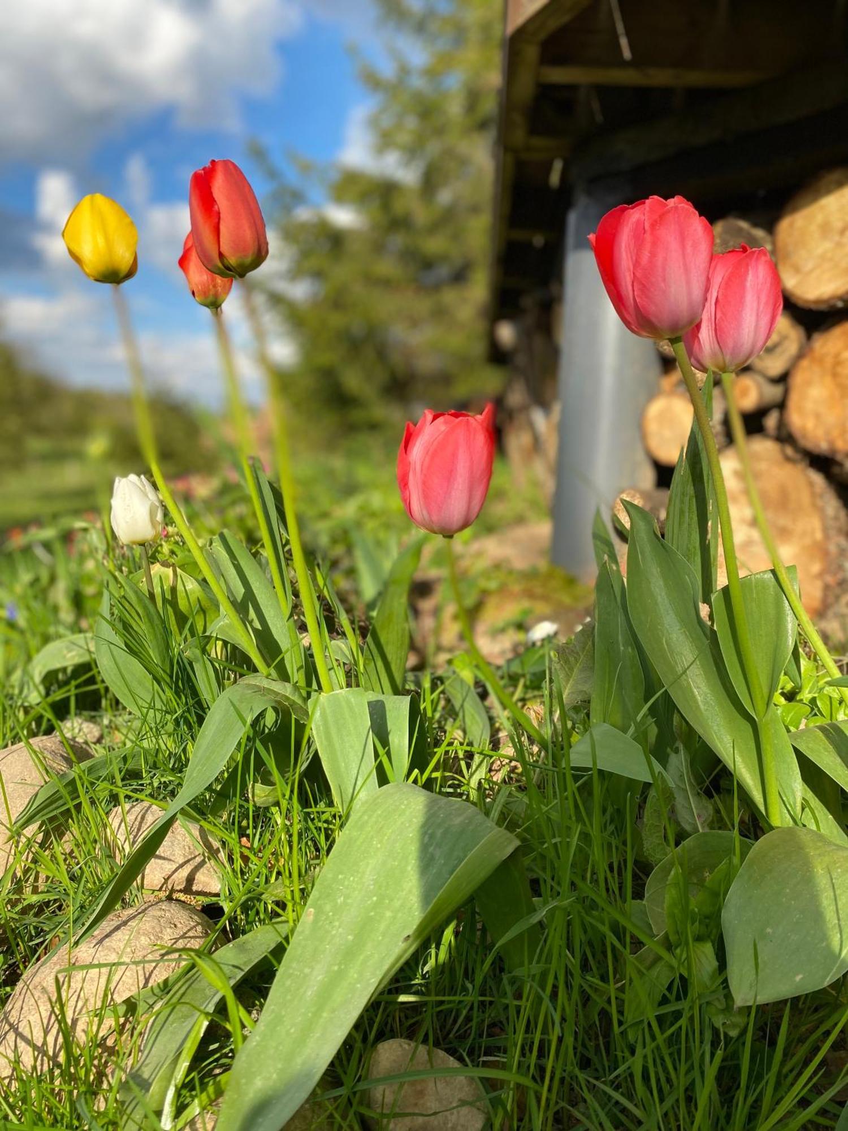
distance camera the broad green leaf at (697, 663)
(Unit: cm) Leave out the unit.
71
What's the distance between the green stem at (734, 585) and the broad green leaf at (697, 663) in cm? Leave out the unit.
7
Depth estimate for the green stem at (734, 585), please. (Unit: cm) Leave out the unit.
66
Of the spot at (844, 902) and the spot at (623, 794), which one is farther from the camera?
spot at (623, 794)
